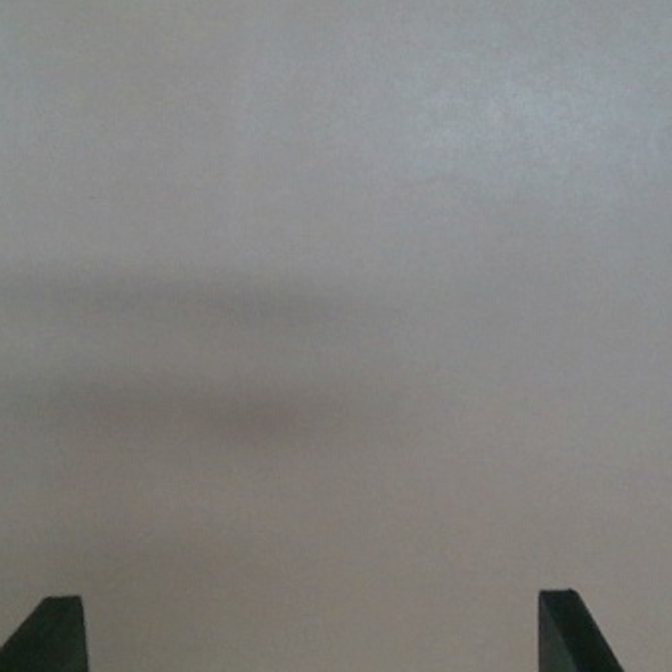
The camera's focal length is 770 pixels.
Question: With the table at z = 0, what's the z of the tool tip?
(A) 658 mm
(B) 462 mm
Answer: B

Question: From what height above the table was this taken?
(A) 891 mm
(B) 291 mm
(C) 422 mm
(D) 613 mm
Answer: D

